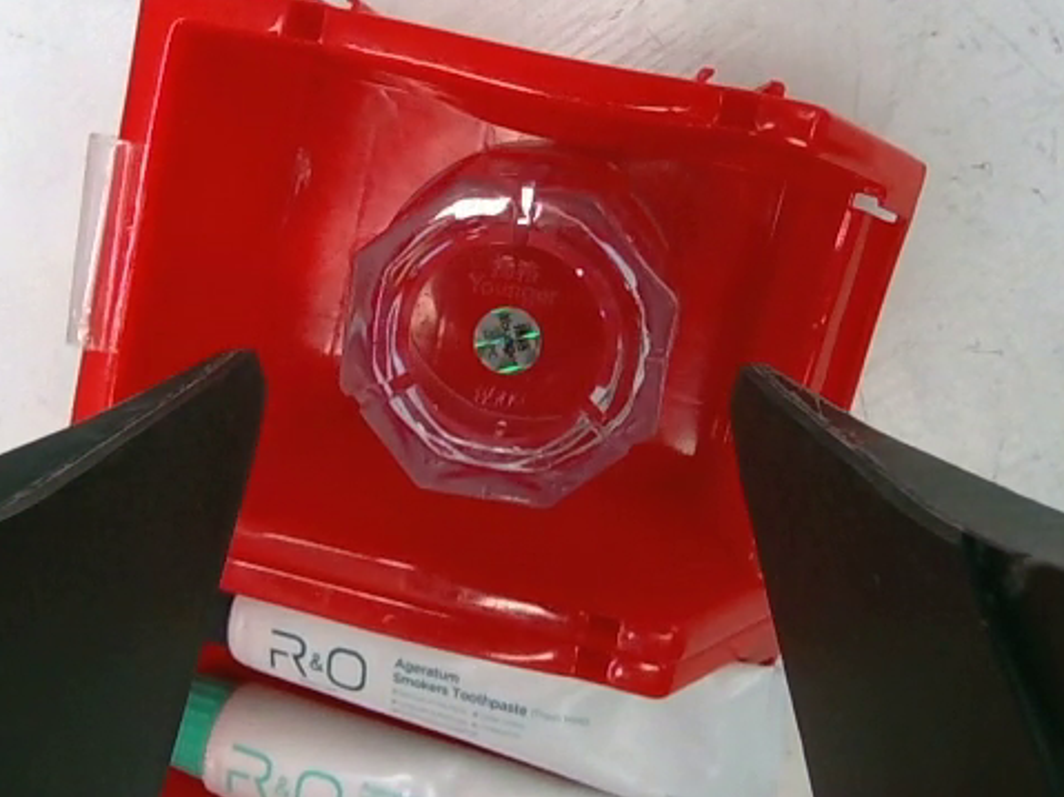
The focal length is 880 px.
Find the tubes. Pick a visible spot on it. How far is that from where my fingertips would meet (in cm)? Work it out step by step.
Where the fingertips would meet: pixel (492, 379), depth ≈ 14.9 cm
Tubes: pixel (485, 709), depth ≈ 22.7 cm
Forward = object depth - fingertip depth = 22.7 - 14.9 = 7.8 cm
Right of the fingertips ≈ -0.5 cm
Down from the fingertips ≈ 9.6 cm
Total distance = √(forward² + right² + down²) = √(7.8² + (-0.5)² + 9.6²) = 12.4 cm
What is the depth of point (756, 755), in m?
0.216
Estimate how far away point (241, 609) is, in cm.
24.3
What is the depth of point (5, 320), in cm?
27.3
